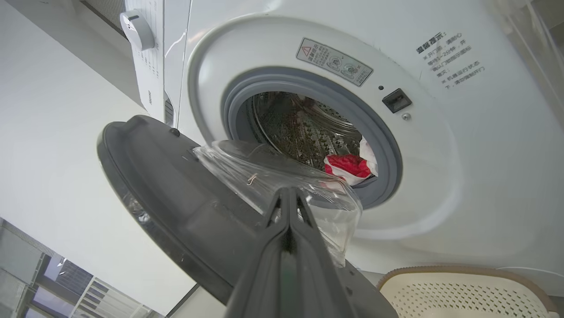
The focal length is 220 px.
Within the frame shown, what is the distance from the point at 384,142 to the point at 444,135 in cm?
6.6

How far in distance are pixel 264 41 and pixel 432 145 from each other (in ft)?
0.738

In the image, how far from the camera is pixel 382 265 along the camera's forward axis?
1.825 feet

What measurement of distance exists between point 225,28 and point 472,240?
1.439 ft

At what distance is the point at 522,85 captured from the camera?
0.149 metres

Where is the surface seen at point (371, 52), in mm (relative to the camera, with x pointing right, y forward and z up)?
(80, 192, 95)

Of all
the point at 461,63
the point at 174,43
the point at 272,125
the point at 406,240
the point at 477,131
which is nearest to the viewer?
the point at 461,63

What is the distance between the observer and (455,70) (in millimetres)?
164

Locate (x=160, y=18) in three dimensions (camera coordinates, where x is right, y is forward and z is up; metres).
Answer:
(-0.162, 0.279, 0.187)

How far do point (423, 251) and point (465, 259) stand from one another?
6.3 centimetres

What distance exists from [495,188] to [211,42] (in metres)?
0.372

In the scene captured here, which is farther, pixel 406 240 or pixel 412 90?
pixel 406 240

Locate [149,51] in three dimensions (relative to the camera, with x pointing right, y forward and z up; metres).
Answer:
(-0.222, 0.352, 0.178)

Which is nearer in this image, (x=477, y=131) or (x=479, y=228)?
(x=477, y=131)

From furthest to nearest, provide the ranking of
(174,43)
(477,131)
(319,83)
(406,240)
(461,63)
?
(406,240), (174,43), (319,83), (477,131), (461,63)

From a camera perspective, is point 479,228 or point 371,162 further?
point 371,162

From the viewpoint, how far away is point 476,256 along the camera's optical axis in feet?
1.093

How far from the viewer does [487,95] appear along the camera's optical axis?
6.52 inches

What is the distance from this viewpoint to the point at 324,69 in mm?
240

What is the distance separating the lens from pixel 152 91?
440 mm

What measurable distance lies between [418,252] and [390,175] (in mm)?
213

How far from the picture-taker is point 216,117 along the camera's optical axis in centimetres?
41.9

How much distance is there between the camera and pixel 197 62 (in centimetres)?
32.0
